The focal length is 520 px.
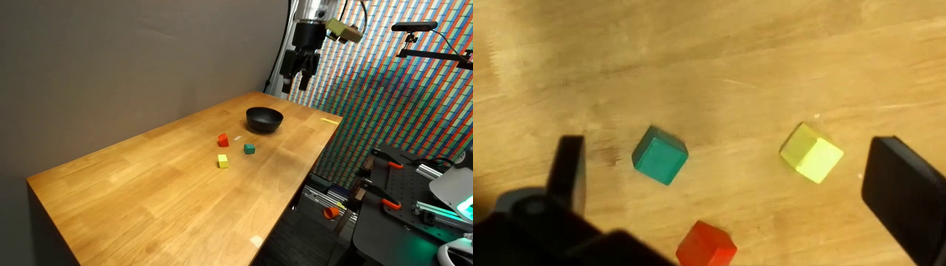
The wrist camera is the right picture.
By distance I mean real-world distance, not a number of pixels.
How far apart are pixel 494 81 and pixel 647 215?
0.173 metres

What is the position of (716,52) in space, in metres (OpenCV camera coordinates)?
(0.005, -0.064, 0.421)

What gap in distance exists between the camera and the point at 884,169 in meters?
0.159

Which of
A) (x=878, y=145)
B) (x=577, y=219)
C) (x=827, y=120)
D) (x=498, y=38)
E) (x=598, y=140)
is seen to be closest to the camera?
(x=577, y=219)

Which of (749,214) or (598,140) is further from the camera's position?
(749,214)

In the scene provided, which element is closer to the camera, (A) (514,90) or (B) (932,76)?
(A) (514,90)

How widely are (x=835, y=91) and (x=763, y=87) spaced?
63 millimetres

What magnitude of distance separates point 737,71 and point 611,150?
0.404 ft

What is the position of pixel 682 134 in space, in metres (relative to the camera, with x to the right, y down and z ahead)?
(-0.023, 0.001, 0.437)

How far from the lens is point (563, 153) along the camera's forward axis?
13.9cm

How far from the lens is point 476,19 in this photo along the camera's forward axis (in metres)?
0.370

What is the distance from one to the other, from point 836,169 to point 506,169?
28.5 centimetres

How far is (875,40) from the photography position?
1.476 feet

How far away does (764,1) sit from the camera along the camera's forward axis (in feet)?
1.369

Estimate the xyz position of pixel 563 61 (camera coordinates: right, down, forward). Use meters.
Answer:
(-0.114, -0.055, 0.395)

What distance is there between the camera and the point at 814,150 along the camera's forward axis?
44.4 cm

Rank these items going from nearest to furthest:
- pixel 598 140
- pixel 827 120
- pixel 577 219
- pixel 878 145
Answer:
pixel 577 219
pixel 878 145
pixel 598 140
pixel 827 120

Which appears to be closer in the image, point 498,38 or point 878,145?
point 878,145

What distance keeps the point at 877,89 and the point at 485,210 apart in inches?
13.66

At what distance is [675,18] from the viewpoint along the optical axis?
15.95 inches

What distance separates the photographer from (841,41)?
0.443m

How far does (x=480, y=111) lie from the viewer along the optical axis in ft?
1.287

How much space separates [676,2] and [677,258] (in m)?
0.229
